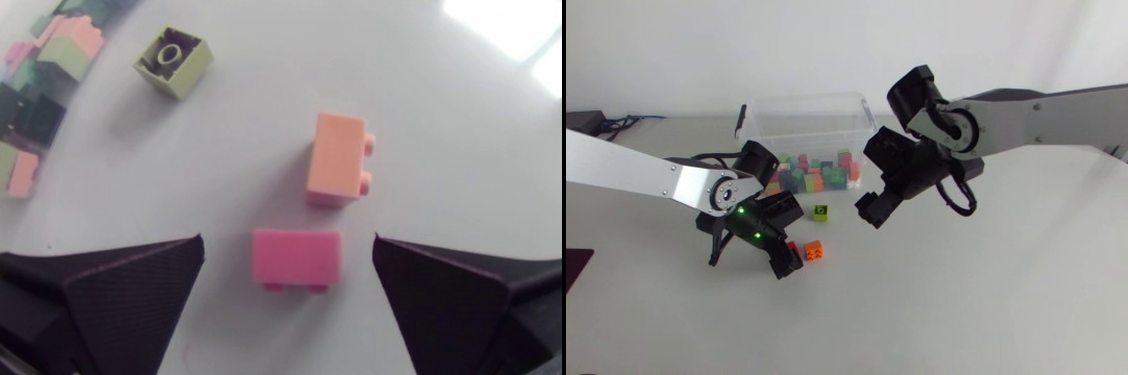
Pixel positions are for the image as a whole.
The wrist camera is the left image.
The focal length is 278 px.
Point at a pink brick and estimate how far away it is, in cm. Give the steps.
Location: (296, 260)
Edge pixels: (252, 259), (341, 262)
Size in the image = √((341 − 252)² + (262 − 259)²) = 89 px
Actual size ≈ 3.1 cm
Depth = focal length × actual size ÷ size in the image = 278 × 3.1 ÷ 89 = 9.7 cm
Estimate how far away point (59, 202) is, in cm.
13.5
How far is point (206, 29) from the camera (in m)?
0.156
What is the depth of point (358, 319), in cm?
11.5
